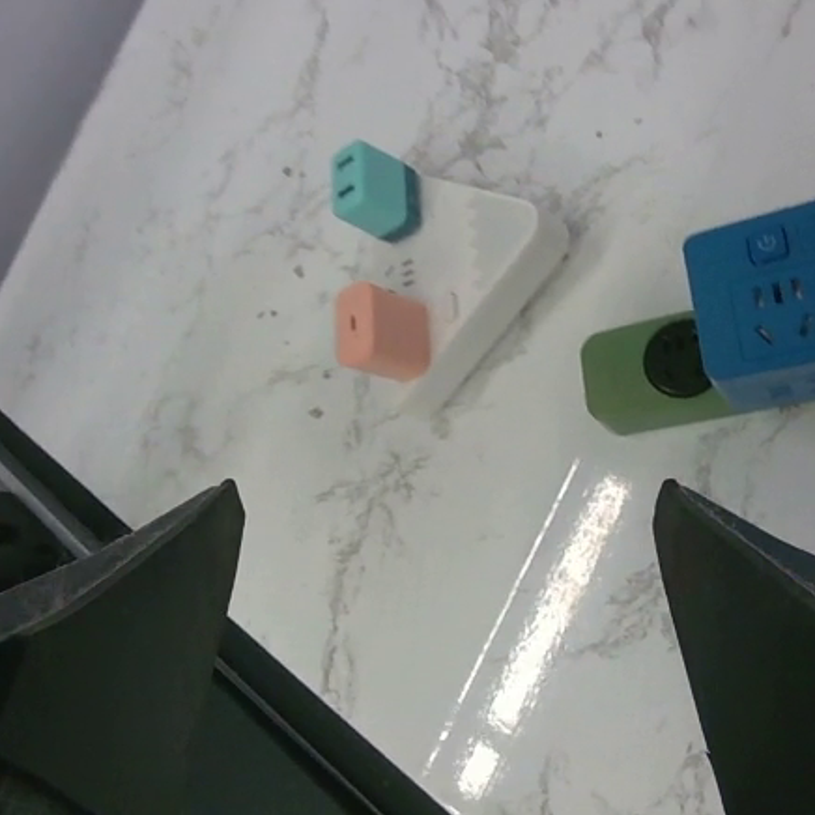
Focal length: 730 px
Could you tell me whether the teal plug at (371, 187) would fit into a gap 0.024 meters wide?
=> no
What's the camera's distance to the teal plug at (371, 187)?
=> Looks like 385 millimeters.
